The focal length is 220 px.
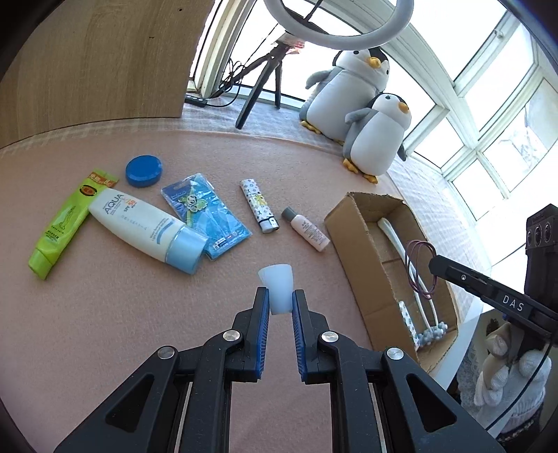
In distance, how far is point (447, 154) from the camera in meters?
1.07

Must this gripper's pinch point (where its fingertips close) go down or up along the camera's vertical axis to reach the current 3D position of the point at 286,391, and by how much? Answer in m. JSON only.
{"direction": "down", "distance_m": 0.114}

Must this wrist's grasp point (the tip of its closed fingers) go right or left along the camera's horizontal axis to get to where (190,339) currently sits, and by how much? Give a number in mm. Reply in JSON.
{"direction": "left", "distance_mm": 80}

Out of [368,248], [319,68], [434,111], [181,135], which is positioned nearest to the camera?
[368,248]

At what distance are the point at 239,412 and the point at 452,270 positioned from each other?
0.23 m

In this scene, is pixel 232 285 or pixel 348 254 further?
pixel 348 254

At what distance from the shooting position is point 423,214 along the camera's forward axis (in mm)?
551

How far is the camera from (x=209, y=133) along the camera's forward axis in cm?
31.9

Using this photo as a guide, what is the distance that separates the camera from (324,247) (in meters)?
0.27

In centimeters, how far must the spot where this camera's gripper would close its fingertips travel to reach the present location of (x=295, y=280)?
11.5

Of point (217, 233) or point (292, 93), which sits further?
point (292, 93)

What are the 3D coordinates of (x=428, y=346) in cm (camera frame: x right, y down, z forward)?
(24.1, 17.6, 25.5)

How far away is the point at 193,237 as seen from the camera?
188 mm

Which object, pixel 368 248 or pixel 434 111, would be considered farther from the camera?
pixel 434 111

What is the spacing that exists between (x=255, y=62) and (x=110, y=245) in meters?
0.41

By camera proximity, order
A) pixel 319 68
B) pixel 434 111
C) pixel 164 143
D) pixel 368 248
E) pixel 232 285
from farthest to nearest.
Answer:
1. pixel 434 111
2. pixel 319 68
3. pixel 164 143
4. pixel 368 248
5. pixel 232 285

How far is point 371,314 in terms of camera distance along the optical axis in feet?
0.77

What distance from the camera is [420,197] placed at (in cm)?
61.9

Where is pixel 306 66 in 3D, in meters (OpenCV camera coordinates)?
(0.068, -0.453, 0.433)

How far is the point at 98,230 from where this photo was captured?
169 mm

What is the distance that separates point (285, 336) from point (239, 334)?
14.2 cm

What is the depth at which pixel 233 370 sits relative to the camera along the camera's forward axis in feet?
0.21

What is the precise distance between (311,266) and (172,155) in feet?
0.81

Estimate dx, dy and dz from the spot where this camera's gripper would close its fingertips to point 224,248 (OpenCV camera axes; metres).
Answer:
(-0.059, -0.024, 0.091)

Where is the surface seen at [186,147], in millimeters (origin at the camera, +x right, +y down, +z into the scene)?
(-141, -137, 283)

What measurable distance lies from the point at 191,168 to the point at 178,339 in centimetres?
21.7

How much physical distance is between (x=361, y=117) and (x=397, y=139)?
0.304 feet
